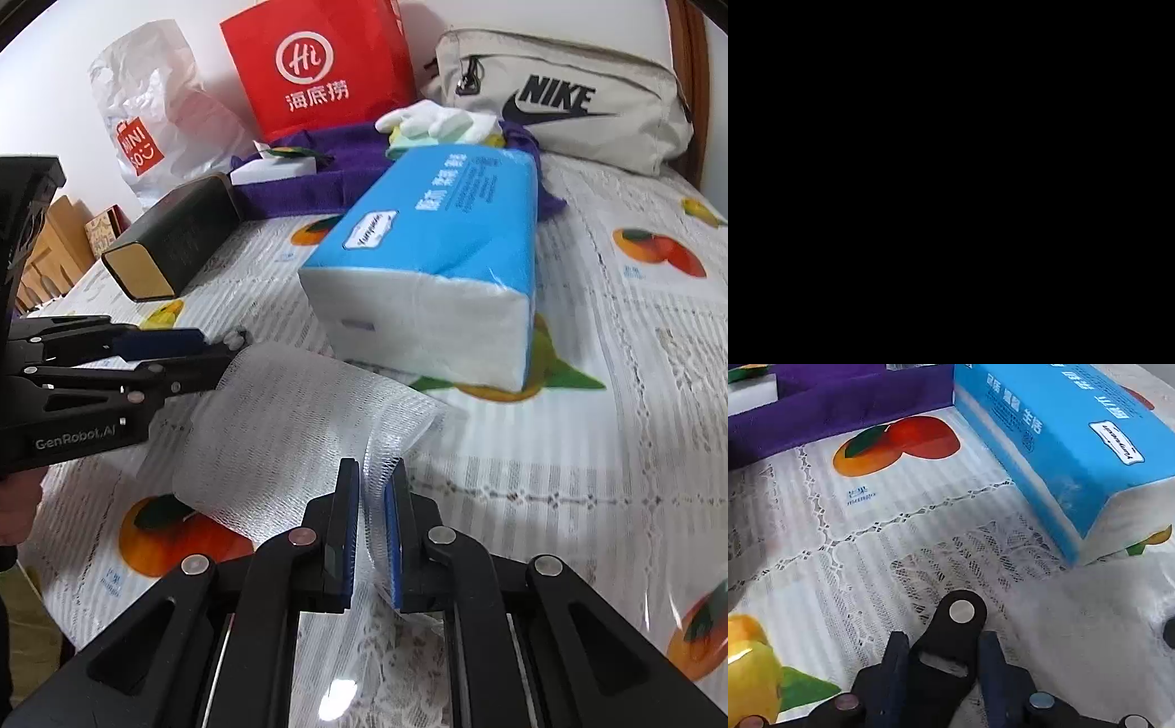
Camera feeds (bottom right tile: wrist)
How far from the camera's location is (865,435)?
0.672 ft

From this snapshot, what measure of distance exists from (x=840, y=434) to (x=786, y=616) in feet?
0.45

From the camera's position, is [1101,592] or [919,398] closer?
[1101,592]

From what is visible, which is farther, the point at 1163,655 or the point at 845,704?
the point at 1163,655

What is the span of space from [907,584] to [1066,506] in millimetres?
80

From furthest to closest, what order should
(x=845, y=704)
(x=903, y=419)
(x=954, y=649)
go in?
1. (x=903, y=419)
2. (x=954, y=649)
3. (x=845, y=704)

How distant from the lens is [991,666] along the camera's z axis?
0.10m

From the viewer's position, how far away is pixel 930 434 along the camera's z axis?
0.682 feet

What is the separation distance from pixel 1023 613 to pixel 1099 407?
0.354ft

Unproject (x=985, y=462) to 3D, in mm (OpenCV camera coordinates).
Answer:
(22, -52, 194)

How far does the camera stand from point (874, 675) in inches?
3.50

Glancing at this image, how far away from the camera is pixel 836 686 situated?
0.11 meters

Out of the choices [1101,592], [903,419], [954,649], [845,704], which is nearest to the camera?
[845,704]

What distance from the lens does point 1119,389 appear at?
156 mm

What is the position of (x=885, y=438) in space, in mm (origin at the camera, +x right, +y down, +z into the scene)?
(-44, -73, 204)

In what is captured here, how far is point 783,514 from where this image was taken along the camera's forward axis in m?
0.16

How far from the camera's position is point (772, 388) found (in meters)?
0.19

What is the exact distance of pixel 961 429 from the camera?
214 mm

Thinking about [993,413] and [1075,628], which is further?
[993,413]

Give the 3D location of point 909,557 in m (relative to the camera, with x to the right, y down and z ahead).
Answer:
(-0.020, 0.005, 0.151)

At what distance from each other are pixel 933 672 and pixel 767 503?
5.45 inches

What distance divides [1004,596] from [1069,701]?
0.180 ft

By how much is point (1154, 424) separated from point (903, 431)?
0.527 ft
